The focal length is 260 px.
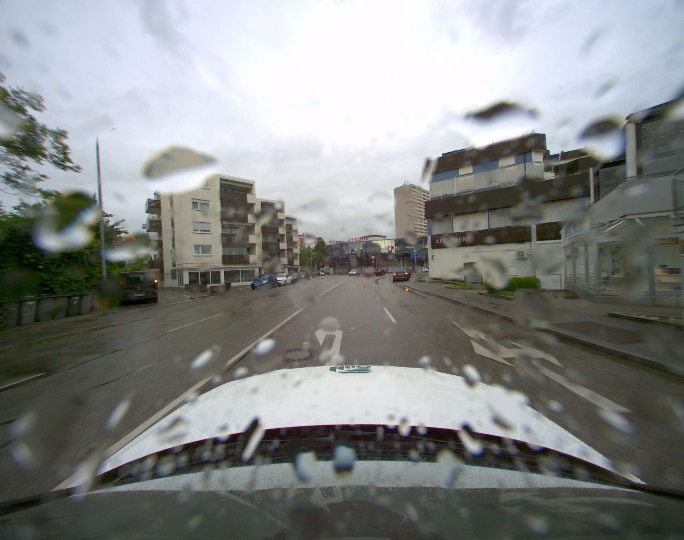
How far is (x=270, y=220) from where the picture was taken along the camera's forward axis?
1888 inches

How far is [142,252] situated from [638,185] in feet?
329

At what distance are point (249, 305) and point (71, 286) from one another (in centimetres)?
775

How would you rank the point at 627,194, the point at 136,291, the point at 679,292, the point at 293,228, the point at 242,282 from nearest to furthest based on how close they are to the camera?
the point at 679,292 < the point at 627,194 < the point at 136,291 < the point at 242,282 < the point at 293,228

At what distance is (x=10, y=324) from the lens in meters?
8.22

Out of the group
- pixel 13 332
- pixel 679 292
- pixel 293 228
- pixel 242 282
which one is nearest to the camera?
pixel 679 292

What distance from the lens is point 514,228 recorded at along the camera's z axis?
988 inches

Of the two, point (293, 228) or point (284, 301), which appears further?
point (293, 228)

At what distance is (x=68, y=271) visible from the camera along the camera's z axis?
38.9 ft

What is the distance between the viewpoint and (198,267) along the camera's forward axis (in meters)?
31.1

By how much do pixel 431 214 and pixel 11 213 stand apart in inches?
1205

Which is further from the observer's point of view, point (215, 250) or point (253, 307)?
point (215, 250)

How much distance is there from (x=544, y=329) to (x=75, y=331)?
13.2m

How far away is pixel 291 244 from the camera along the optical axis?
62591 millimetres

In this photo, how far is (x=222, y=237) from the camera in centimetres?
3294

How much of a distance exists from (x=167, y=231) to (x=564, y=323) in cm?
4352

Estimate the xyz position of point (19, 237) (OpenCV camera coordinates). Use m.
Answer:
(-12.07, -1.19, 9.82)

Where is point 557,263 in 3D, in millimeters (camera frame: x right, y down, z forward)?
(17034, -535, 20018)

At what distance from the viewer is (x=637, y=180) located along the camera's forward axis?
368 inches

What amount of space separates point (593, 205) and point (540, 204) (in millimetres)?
12270

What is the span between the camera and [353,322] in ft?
24.0

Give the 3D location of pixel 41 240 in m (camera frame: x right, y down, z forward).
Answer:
(-11.94, -1.16, 10.41)

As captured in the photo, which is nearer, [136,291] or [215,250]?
[136,291]
